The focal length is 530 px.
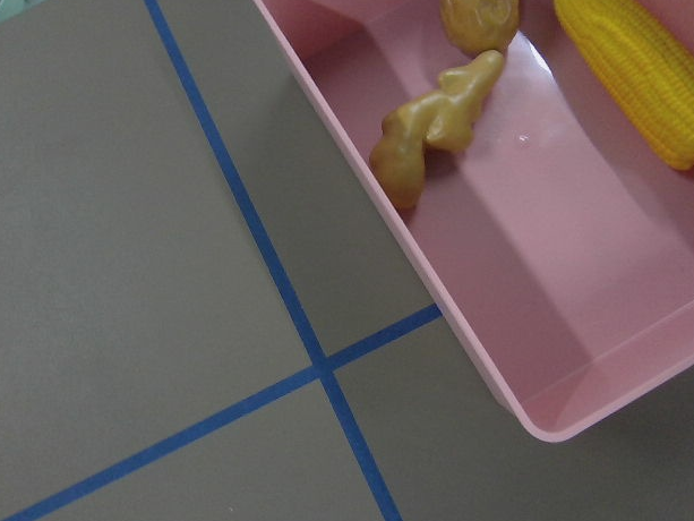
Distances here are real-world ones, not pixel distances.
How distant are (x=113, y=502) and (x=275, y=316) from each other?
6.33 inches

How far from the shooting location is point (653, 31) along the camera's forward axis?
33.7 centimetres

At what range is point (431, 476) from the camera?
12.97 inches

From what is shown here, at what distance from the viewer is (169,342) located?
0.37 metres

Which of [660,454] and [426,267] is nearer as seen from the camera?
[426,267]

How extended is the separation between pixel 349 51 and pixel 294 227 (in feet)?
0.47

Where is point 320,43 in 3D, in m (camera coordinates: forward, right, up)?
(0.403, -0.020, 0.166)

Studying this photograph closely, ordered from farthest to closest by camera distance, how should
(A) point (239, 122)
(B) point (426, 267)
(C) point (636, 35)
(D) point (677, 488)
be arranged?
(A) point (239, 122) → (C) point (636, 35) → (D) point (677, 488) → (B) point (426, 267)

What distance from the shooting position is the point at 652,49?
0.33 m

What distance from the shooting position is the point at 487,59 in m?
0.36

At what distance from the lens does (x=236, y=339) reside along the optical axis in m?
0.36

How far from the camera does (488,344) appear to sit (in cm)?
34.3

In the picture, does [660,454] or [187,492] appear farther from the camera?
[187,492]

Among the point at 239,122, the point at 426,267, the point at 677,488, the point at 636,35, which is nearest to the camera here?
the point at 426,267

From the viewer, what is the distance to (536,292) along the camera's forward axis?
1.140 ft

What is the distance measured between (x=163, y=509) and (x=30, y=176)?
0.27m

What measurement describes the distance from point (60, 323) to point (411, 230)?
26.1 centimetres

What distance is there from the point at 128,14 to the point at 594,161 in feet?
1.27

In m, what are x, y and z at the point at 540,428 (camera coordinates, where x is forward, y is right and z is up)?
(0.237, 0.087, -0.076)

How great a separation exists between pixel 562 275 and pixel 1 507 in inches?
16.05

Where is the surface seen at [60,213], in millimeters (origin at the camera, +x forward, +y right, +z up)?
(403, -219, 36)

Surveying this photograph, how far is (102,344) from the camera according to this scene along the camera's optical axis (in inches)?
14.73

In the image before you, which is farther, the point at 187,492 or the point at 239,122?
the point at 239,122
